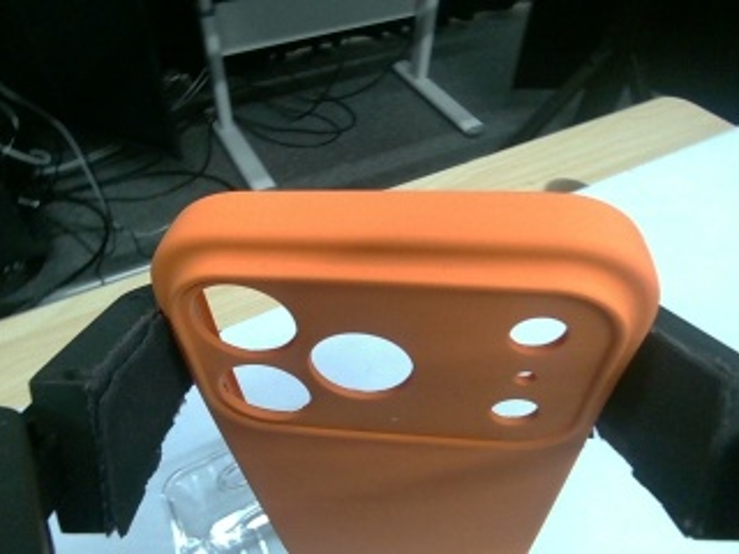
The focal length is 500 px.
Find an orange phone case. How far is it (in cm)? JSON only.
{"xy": [398, 467], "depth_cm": 9.6}
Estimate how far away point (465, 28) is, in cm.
217.8
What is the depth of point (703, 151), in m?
0.482
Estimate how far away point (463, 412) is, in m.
0.083
